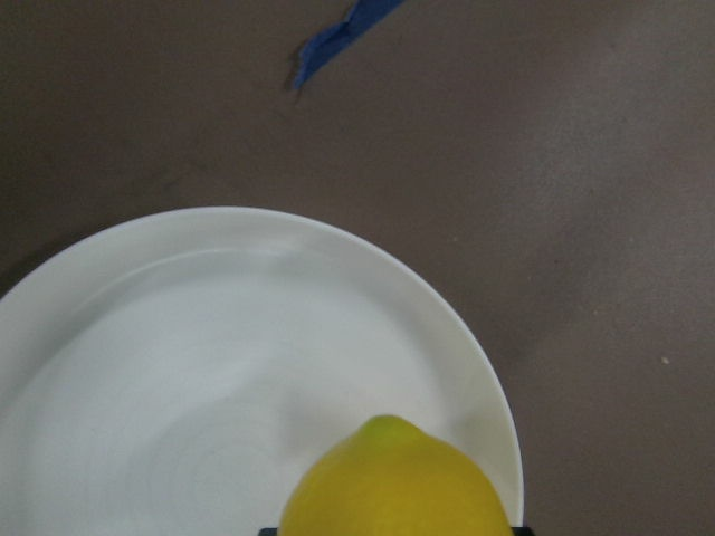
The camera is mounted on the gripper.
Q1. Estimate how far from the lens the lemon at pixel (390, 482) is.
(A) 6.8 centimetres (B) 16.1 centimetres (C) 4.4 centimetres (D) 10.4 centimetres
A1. (B)

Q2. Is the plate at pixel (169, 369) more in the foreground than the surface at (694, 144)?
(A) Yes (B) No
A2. (A)

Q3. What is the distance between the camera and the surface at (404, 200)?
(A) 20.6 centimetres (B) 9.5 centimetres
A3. (A)

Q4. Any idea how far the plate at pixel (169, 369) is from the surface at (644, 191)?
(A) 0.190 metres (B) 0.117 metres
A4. (A)

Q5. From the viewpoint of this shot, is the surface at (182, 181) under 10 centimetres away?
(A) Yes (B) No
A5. (B)

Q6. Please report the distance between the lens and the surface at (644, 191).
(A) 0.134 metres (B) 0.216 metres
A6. (B)

